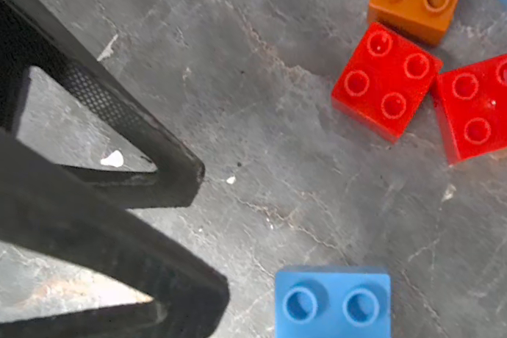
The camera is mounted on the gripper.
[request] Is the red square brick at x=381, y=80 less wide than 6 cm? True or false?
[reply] True.
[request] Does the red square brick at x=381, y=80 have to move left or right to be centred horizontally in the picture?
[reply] left
